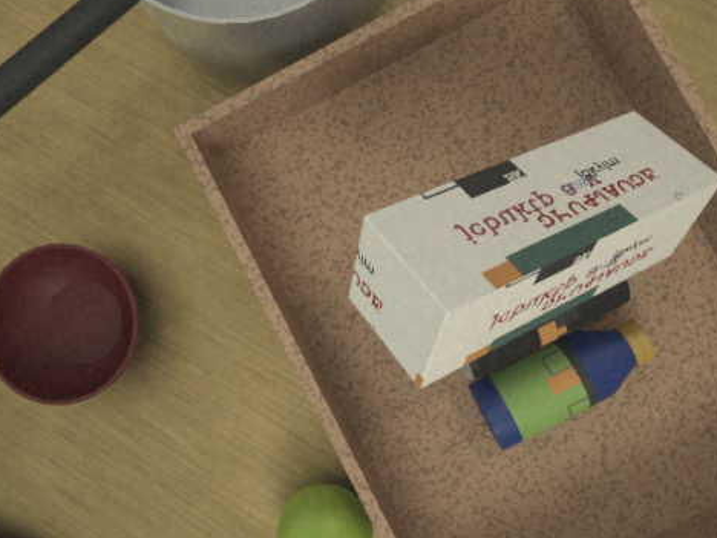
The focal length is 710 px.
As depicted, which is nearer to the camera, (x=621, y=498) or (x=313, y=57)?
(x=313, y=57)

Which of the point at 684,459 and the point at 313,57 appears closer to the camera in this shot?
the point at 313,57

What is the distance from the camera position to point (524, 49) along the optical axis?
52.4 centimetres

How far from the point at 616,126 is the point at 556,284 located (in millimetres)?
117

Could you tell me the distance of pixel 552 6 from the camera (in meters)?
0.525

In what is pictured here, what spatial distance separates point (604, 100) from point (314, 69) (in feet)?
0.701

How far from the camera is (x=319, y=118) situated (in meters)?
0.528

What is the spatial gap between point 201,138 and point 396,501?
0.289 m

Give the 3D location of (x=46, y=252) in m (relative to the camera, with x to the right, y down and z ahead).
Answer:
(-0.221, -0.012, 0.498)

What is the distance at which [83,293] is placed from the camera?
52.7cm

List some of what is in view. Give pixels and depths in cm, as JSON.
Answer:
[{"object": "box", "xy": [523, 241], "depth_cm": 34.7}, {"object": "bottle", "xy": [559, 380], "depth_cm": 46.3}, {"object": "bowl", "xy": [60, 324], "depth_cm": 52.7}]

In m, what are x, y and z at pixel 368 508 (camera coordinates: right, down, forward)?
(0.006, 0.148, 0.440)

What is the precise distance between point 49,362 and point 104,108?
7.74 inches

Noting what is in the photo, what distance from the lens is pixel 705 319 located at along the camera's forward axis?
1.667 ft

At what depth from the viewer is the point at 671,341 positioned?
508mm

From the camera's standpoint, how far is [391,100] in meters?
0.526

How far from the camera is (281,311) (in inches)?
17.76
